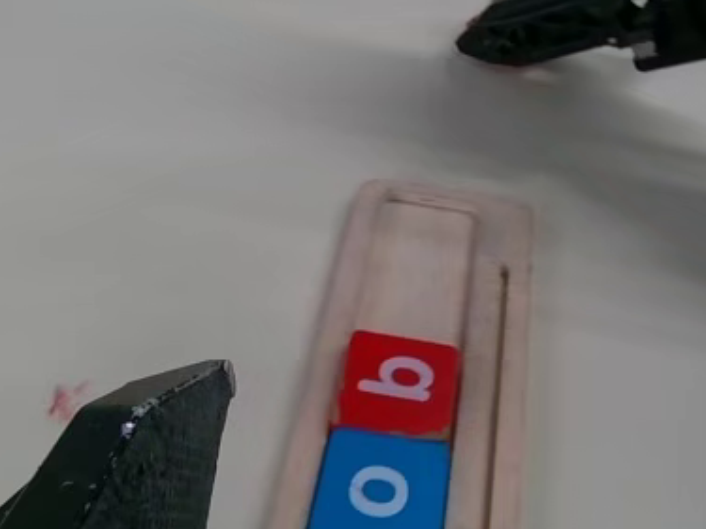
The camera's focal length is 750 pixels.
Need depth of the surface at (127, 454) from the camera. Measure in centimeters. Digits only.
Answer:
7.1
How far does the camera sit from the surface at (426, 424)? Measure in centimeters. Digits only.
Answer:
18.6
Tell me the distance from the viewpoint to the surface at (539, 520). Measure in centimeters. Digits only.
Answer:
17.9
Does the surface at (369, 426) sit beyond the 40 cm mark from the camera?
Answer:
no
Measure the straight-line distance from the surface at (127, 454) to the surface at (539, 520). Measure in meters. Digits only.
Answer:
0.136
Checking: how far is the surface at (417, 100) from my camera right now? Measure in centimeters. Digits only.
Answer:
28.8
